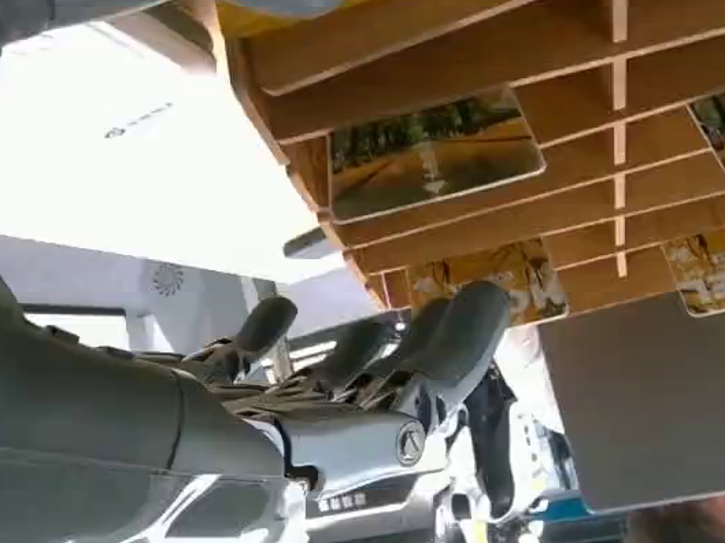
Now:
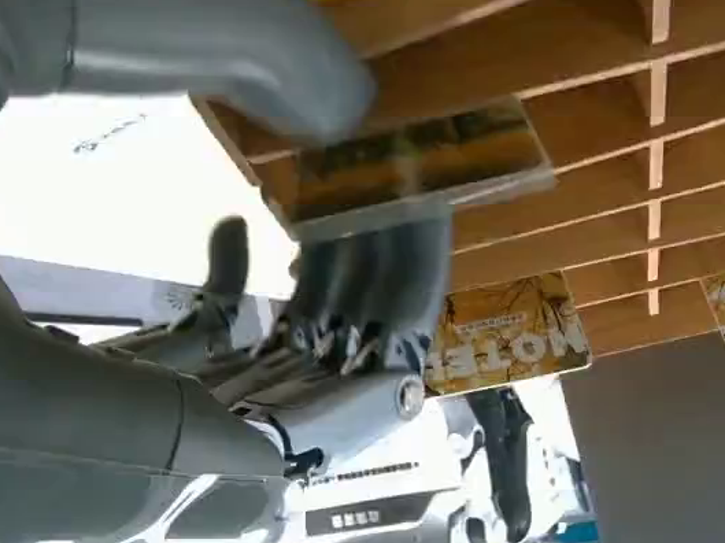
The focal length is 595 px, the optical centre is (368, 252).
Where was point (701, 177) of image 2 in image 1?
[656, 152]
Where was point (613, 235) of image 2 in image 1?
[585, 204]
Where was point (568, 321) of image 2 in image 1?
[547, 278]
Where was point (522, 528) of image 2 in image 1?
[506, 503]
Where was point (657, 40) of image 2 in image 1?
[617, 40]
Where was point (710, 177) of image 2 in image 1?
[664, 153]
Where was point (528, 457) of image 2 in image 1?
[511, 434]
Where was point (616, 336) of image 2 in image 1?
[591, 297]
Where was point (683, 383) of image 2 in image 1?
[650, 342]
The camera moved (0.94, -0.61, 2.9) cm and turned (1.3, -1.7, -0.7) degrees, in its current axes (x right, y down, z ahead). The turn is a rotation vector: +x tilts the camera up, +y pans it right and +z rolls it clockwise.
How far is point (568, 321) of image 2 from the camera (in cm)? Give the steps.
Same point in image 1: (547, 278)
Lens distortion: small
With the camera's turn undone = (547, 278) rotated by (-1.3, 1.7, 0.7) degrees = (566, 294)
Parallax in y = 294 - 321 = -27 px
Pixels from centre = 294 - 252 = 42 px
Depth = (focal length * move down - pixels from centre * move ahead) / parallax = (595 * (-0.61) - 42 * 2.9) / (-27) = (-362.95 - 121.8) / (-27) = -484.75 / (-27) = 18.0 cm
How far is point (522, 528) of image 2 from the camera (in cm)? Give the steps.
Same point in image 1: (506, 503)
Lens distortion: small
With the camera's turn undone = (506, 503) rotated by (-1.3, 1.7, 0.7) degrees = (523, 523)
Parallax in y = 523 - 528 = -5 px, too small to triangulate
Depth by eye ~ 184.0 cm
